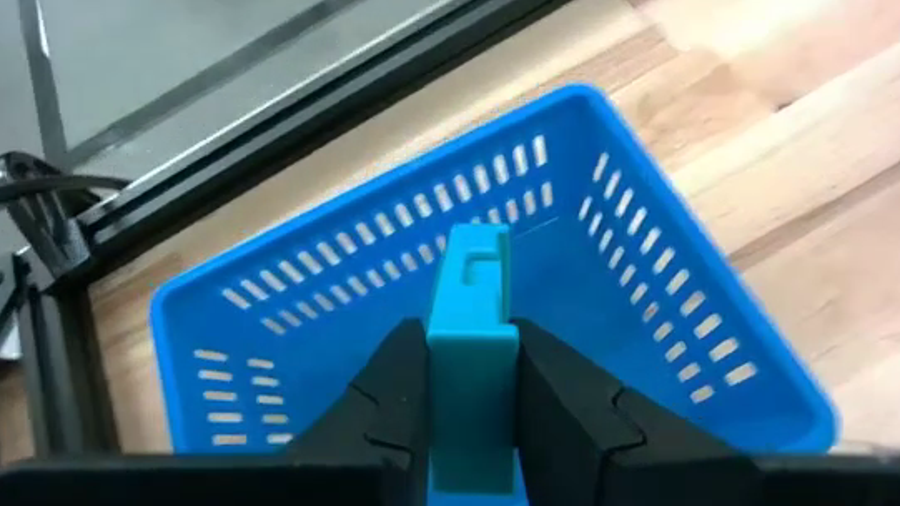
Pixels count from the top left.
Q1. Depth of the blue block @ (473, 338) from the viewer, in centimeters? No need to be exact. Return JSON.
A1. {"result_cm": 9}

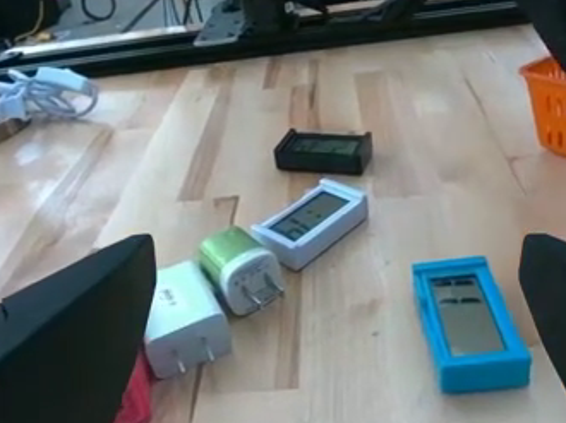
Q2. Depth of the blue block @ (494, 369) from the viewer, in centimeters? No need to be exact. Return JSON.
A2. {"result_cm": 21}

